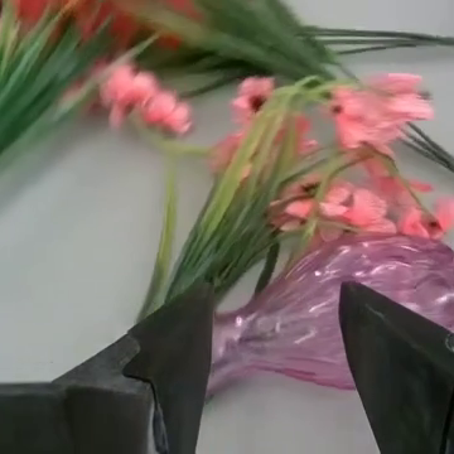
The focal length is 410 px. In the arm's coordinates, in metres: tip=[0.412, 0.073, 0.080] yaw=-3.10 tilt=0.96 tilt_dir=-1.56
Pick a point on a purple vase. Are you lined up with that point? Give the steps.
Purple vase: pixel (278, 336)
Where the gripper would land if it went straight down: (264, 349)
Error right in the image ≈ 0.004 m
Error up in the image ≈ 0.004 m
Image right, in the arm's axes = (cos(yaw), sin(yaw)) = (cos(-3.10), sin(-3.10)) = (-0.999, -0.042)
Image up, in the arm's axes = (-sin(yaw), cos(yaw)) = (0.042, -0.999)
Move = error right × image right + error up × image up = 0.004 × (-0.999, -0.042) + 0.004 × (0.042, -0.999) = (-0.004, -0.004) m
Goal = tip + move = (0.412, 0.073) + (-0.004, -0.004) = (0.408, 0.069) m
Length of the move = √((-0.004)² + (-0.004)²) = 0.006 m
Lined up (within 0.02 m)? 0.006 < 0.02, so yes
